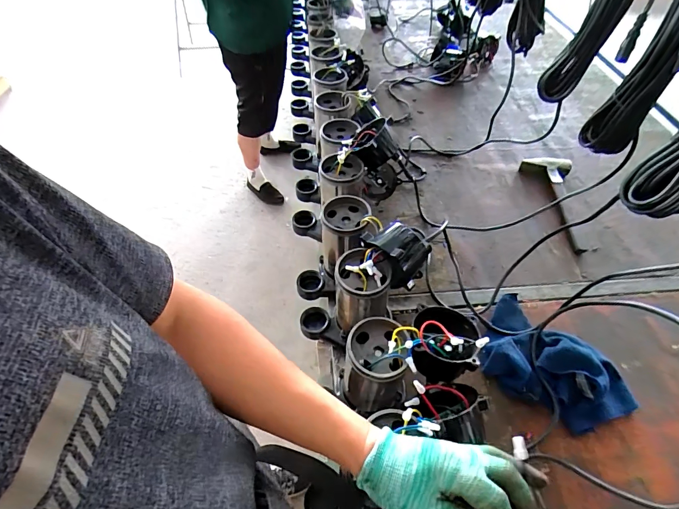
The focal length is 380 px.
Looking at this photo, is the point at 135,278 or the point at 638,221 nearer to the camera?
the point at 135,278

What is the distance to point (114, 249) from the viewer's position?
12.09 inches

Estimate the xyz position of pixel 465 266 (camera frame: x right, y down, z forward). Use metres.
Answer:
(0.279, 0.027, 0.832)

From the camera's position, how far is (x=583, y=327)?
76.9 centimetres

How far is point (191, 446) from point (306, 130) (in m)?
0.91

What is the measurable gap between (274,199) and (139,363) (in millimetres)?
1769

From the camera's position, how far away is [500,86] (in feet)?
4.29

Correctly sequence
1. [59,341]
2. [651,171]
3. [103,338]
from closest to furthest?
[59,341], [103,338], [651,171]

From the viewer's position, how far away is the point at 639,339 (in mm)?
739

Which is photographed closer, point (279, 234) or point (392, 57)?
point (392, 57)

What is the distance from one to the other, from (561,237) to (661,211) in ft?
1.33

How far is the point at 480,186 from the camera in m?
0.99

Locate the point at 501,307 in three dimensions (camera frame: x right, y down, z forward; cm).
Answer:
(32.5, 10.5, 75.5)

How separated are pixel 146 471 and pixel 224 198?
1.84 meters

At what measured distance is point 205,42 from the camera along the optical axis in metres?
2.29

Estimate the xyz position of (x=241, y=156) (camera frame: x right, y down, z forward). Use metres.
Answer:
(-0.510, -0.512, 1.967)

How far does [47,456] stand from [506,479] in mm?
347

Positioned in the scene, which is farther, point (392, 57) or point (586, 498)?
point (392, 57)

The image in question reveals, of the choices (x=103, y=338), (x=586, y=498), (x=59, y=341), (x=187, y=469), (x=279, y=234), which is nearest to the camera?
(x=59, y=341)

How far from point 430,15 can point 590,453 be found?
5.862 feet

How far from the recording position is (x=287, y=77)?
226.1 cm

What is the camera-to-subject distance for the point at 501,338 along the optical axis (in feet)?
2.33

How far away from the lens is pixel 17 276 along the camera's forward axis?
0.21m
